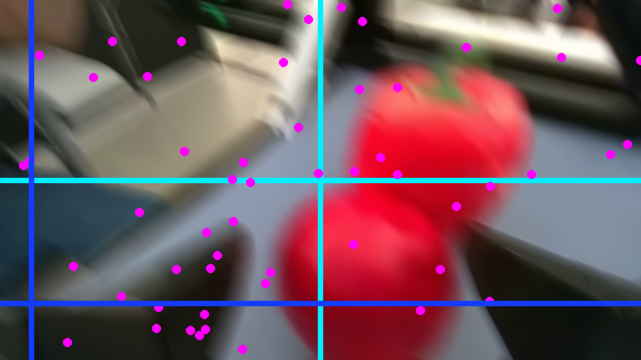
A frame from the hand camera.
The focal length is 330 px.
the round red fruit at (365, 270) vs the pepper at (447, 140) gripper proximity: round red fruit
